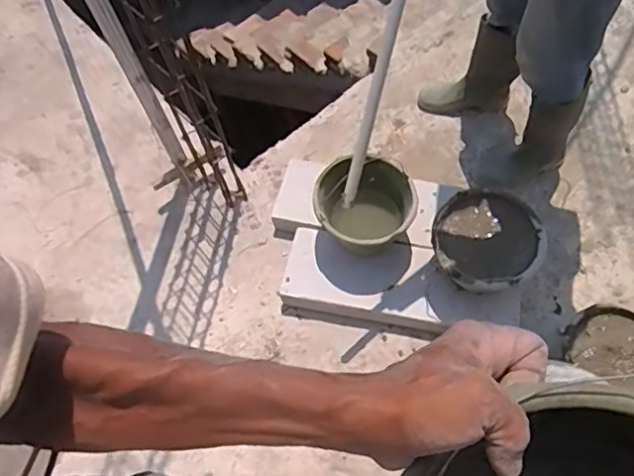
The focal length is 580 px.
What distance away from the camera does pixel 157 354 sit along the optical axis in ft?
1.178

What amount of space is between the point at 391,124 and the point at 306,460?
0.958 meters

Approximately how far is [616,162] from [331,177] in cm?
85.0

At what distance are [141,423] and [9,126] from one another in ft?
5.810

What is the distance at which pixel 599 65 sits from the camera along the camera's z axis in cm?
172.0

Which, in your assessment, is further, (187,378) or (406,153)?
(406,153)

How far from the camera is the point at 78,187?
1.698 meters

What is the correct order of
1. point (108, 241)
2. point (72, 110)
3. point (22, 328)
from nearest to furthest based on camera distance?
point (22, 328) < point (108, 241) < point (72, 110)

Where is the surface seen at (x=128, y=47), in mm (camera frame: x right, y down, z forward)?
(-401, -407, 1259)

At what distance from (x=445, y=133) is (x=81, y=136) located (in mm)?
1091

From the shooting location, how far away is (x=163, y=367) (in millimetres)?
352

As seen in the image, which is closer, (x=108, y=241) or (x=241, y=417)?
(x=241, y=417)

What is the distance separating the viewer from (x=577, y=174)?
1576 millimetres

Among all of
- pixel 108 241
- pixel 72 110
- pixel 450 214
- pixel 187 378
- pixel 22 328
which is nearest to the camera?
pixel 22 328

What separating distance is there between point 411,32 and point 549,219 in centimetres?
94.6

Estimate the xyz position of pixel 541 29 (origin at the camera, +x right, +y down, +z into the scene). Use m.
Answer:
(0.457, -0.425, 1.151)

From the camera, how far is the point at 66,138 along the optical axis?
5.915 feet

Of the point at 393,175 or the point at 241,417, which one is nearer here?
the point at 241,417

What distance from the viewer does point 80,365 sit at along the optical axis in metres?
0.352

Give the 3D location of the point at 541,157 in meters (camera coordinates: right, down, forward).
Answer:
(0.601, -0.216, 1.515)

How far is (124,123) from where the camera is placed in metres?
1.818

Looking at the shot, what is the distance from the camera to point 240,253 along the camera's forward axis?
157.4 centimetres

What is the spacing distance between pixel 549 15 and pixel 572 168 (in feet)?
1.941
